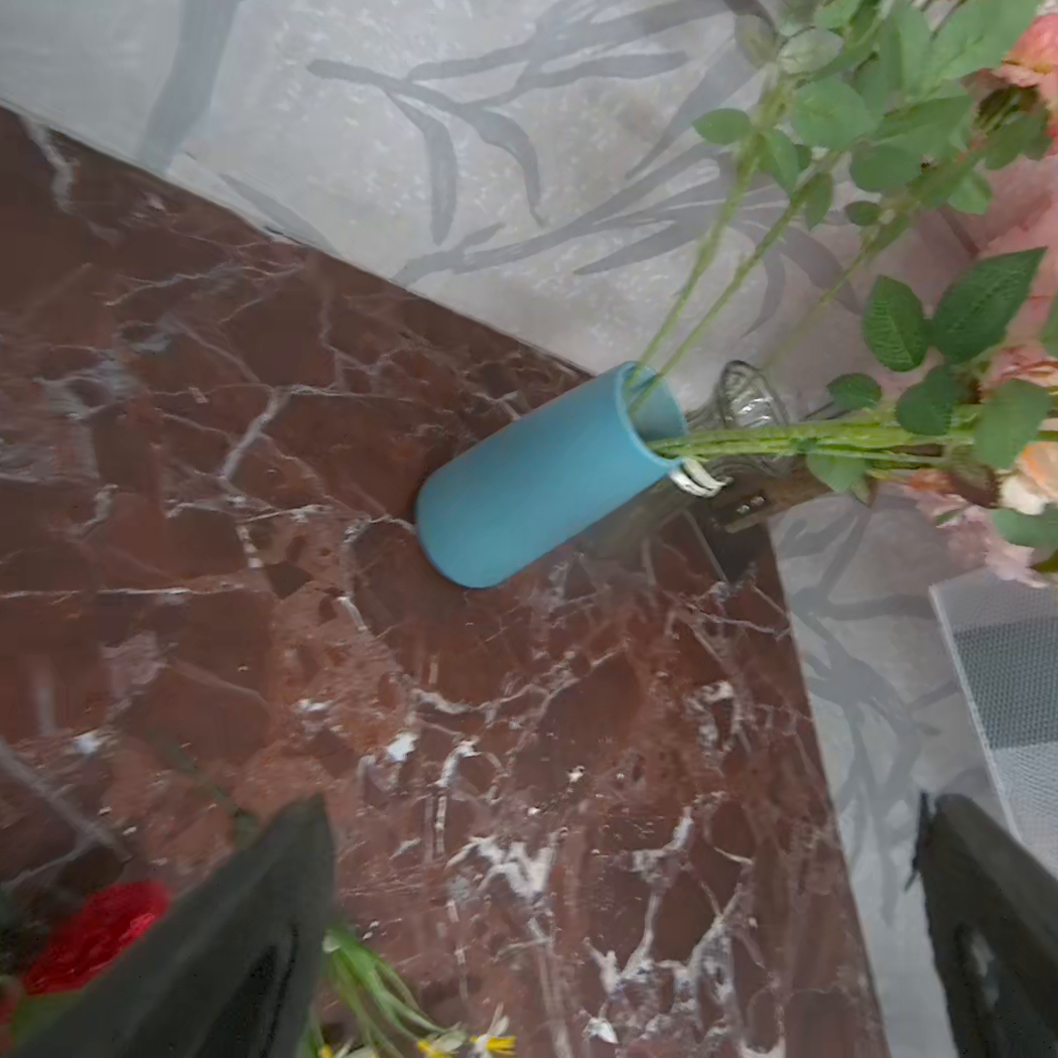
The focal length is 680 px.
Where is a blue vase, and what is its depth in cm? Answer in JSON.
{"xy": [565, 464], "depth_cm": 44.0}
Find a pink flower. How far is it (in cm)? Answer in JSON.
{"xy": [1049, 64], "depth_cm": 46.3}
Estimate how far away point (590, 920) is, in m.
0.510
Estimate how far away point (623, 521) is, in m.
0.629
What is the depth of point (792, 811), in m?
0.742
